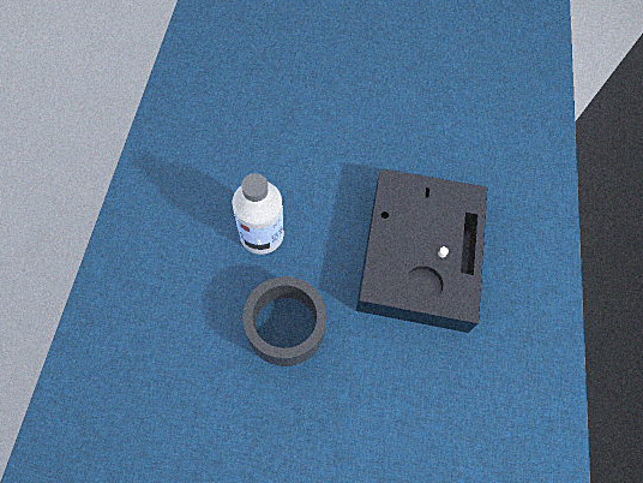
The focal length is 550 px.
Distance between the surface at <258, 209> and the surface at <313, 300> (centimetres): 12.7 cm
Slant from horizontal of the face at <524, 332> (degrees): 0°
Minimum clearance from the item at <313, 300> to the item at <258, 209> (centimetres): 5.4 cm
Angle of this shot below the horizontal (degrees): 66°
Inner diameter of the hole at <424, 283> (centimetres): 4.5 cm
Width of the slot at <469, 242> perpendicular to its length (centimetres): 1.6 cm
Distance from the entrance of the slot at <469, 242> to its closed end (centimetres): 3.0 cm
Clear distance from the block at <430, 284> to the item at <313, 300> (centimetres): 4.2 cm
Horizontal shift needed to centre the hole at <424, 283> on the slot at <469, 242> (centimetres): 8.1 cm
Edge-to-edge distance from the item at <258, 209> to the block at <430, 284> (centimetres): 11.2 cm
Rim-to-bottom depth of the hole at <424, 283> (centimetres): 1.0 cm
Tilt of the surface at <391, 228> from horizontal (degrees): 0°
